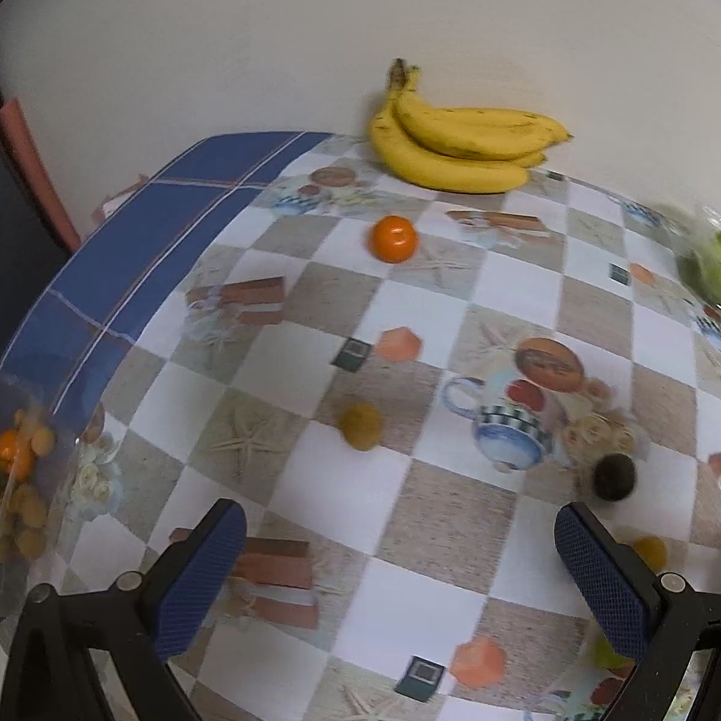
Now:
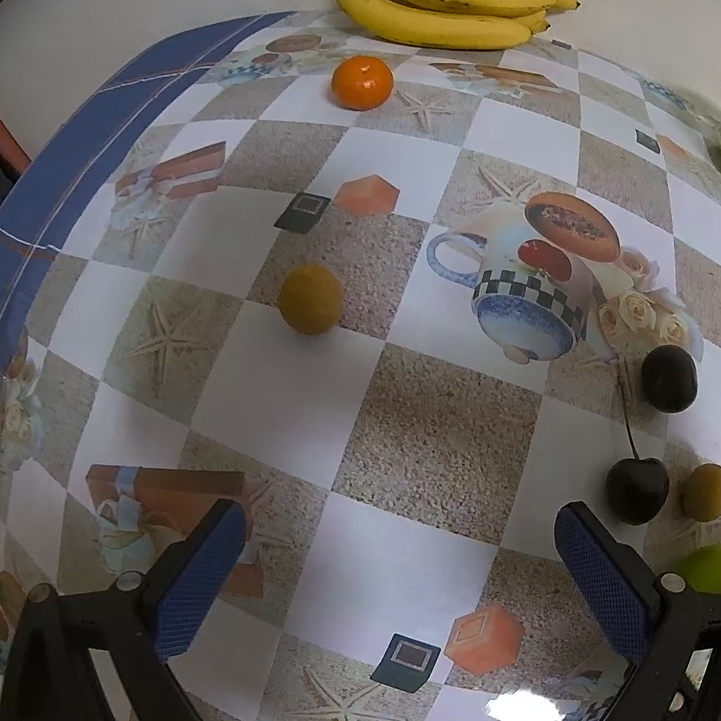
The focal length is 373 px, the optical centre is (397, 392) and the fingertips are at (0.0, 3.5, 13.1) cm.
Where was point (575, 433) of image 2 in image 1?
[542, 519]
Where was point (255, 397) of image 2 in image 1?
[319, 490]
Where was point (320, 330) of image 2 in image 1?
[367, 447]
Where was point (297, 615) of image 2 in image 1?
[342, 642]
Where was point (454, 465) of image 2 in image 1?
[457, 540]
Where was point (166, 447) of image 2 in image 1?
[247, 520]
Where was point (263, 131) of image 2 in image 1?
[315, 273]
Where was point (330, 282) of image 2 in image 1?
[373, 412]
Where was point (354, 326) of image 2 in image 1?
[390, 445]
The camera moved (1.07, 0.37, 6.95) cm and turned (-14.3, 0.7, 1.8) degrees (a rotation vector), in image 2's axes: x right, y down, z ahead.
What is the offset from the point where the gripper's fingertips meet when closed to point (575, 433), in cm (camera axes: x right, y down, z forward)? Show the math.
In image 1: (542, 519)
Lens distortion: too large to triangulate
Estimated depth ≈ 13.6 cm
Right of the camera ≈ 7.1 cm
Down from the camera ≈ 1.6 cm
From the fingertips = (right, down, depth) - fingertips = (7.1, 1.6, 13.6) - (0.0, 3.5, 13.1) = (7.1, -1.9, 0.5) cm
Between the fingers? no
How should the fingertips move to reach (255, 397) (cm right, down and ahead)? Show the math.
In image 1: (319, 490)
Lens distortion: small
Corrected for the turn = (319, 490) rotated by (14.3, -0.7, -1.8) degrees = (319, 397)
Parallax in x = 319 - 255 = 64 px
Pixels from centre = 319 - 397 = -78 px
Depth = (focal length · move right - pixels from centre · move ahead) / parallax = (373 · 1.07 - (-78) · 6.95) / 64 = (399.11 - (-542.1)) / 64 = 941.21 / 64 = 14.7 cm
Right of the camera ≈ -5.9 cm
Down from the camera ≈ 0.2 cm
From the fingertips = (right, down, depth) - fingertips = (-5.9, 0.2, 14.7) - (0.0, 3.5, 13.1) = (-5.9, -3.3, 1.6) cm
Between the fingers? no
